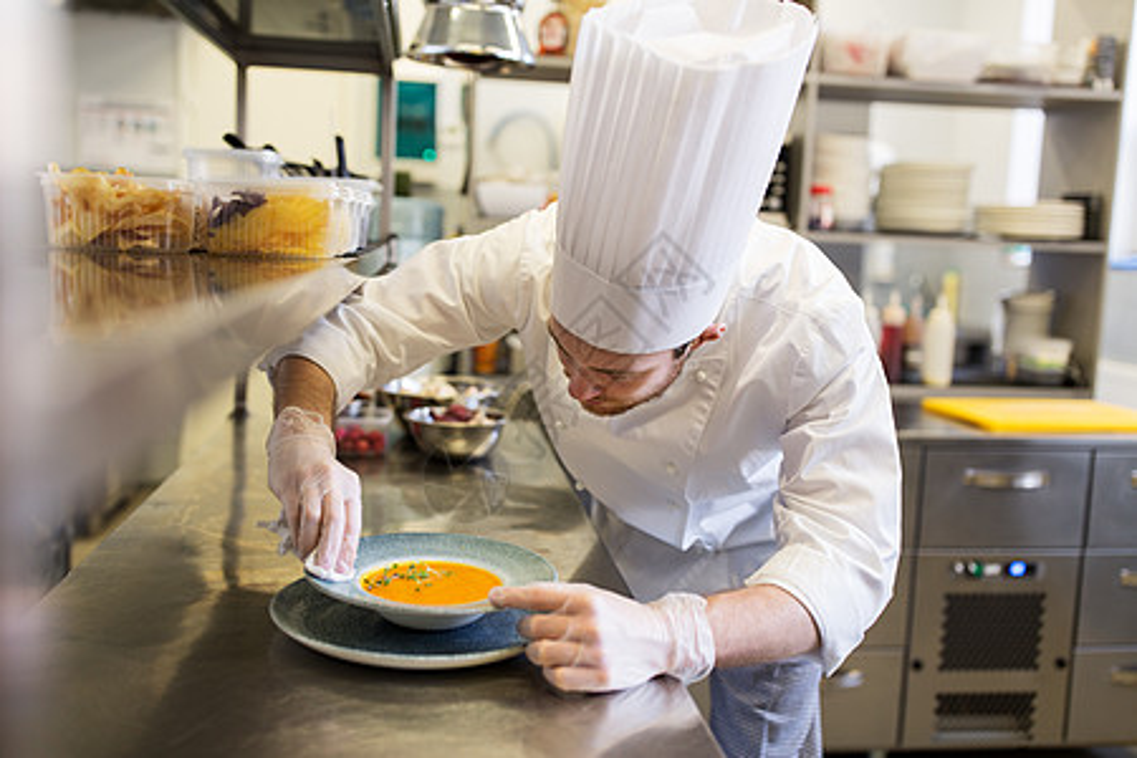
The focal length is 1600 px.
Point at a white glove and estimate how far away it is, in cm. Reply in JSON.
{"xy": [610, 635], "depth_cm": 150.4}
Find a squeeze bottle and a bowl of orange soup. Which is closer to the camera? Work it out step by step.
Squeeze bottle: pixel (938, 344), depth ≈ 357.2 cm
Bowl of orange soup: pixel (433, 577), depth ≈ 168.7 cm
Comparison: 168.7 < 357.2
Closer to the camera: bowl of orange soup
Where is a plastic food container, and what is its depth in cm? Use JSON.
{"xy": [281, 218], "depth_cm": 167.1}
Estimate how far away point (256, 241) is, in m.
1.67
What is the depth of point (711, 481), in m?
2.04
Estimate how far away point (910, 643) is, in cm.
317.0
